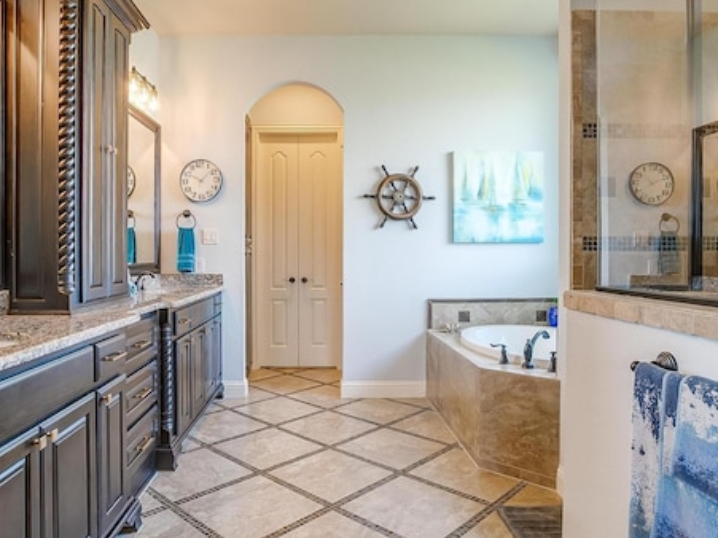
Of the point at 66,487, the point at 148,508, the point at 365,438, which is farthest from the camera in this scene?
the point at 365,438

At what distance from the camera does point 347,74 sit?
3.62 m

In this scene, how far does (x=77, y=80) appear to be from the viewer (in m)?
1.85

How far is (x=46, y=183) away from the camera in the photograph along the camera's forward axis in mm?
1806

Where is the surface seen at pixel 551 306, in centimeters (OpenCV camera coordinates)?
(155, 30, 372)

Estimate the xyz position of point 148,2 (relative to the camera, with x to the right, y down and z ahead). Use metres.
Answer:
(-1.47, -1.86, 2.99)

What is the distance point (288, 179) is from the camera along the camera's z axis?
15.1ft

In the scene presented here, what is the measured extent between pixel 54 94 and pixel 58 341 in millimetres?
1156

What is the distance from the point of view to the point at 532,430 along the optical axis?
241 centimetres

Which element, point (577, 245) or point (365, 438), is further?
point (365, 438)

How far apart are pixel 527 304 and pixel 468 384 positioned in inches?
53.8

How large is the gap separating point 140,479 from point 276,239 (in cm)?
285

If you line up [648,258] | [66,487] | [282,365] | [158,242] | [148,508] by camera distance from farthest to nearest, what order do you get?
[282,365]
[158,242]
[148,508]
[648,258]
[66,487]

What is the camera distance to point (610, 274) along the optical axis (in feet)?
5.45

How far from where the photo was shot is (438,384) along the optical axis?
3344mm

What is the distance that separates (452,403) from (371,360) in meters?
0.90

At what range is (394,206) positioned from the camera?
365cm

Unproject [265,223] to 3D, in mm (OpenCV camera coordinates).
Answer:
(-985, -475, 4592)

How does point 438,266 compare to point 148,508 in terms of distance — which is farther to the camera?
point 438,266

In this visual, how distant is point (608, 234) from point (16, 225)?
2383mm

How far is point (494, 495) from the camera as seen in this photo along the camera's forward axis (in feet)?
7.29

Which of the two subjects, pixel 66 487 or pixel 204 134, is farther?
pixel 204 134

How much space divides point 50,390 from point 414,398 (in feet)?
9.41
